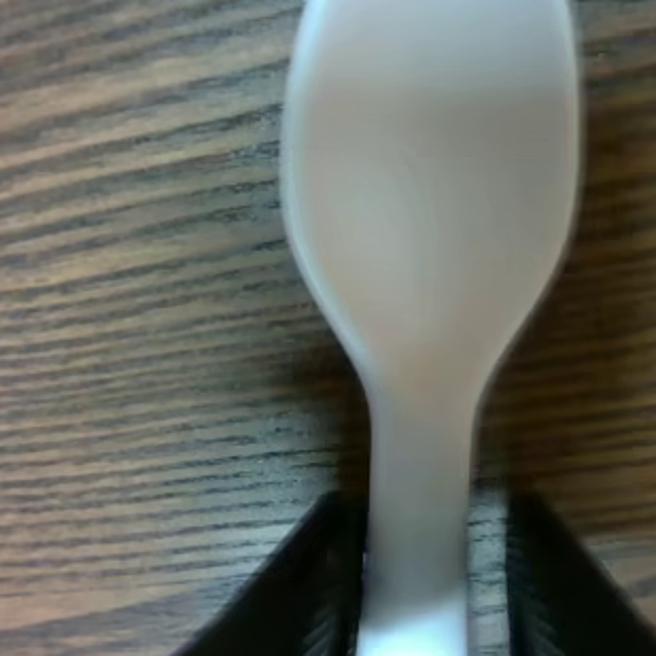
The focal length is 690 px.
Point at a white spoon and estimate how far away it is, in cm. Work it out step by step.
Location: (429, 198)
Edge pixels: (306, 282), (548, 282)
Span in pixels = 548 − 306 = 242 px
Actual span ≈ 3.0 cm
Distance = focal length × actual span ÷ span in pixels = 690 × 3.0 ÷ 242 = 8.6 cm
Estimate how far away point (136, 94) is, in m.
0.082
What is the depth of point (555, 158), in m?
0.081
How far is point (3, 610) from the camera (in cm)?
10.6
